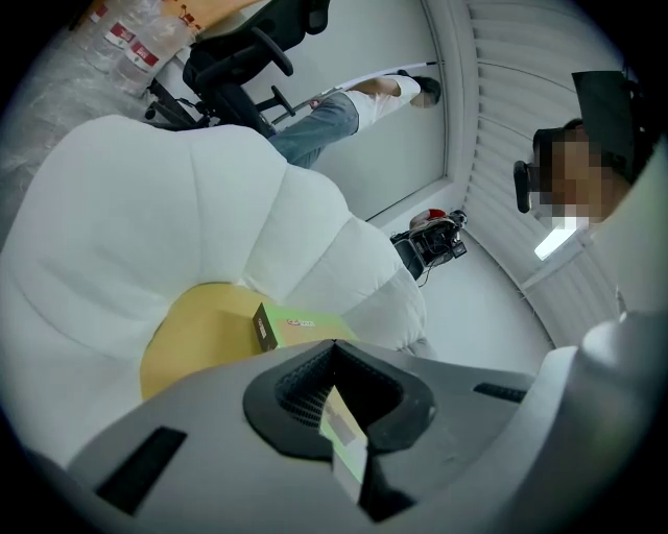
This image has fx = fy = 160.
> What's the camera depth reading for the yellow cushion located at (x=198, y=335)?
About 121 mm
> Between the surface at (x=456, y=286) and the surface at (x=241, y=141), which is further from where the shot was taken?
The surface at (x=456, y=286)
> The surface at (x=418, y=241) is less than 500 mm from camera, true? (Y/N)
N
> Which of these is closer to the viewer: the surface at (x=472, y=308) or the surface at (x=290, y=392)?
The surface at (x=290, y=392)
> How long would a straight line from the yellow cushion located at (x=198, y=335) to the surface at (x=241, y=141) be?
About 254 mm
